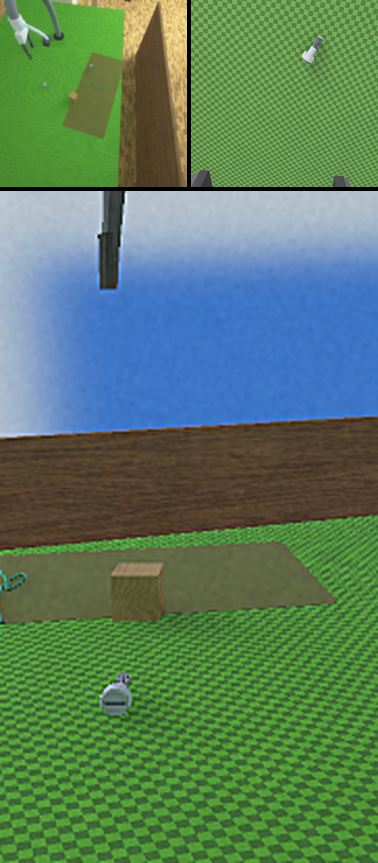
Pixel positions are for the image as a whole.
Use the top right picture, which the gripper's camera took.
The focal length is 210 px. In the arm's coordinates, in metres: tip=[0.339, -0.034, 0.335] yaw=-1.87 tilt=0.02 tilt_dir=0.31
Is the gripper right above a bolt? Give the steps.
Bolt: pixel (312, 50)
Going straight down, the gripper lands at: (289, 57)
Gap right in the image ≈ 0.040 m
Gap up in the image ≈ 0.017 m
Image right, in the arm's axes = (cos(yaw), sin(yaw)) = (cos(-1.87), sin(-1.87)) = (-0.295, -0.956)
Image up, in the arm's axes = (-sin(yaw), cos(yaw)) = (0.956, -0.295)
Move = gap right × image right + gap up × image up = 0.040 × (-0.295, -0.956) + 0.017 × (0.956, -0.295) = (0.004, -0.043) m
New position = tip + move = (0.339, -0.034) + (0.004, -0.043) = (0.343, -0.077) m
Distance to move = √(0.004² + (-0.043)²) = 0.043 m
Lined up (within 0.02 m)? 0.043 ≥ 0.02, so no
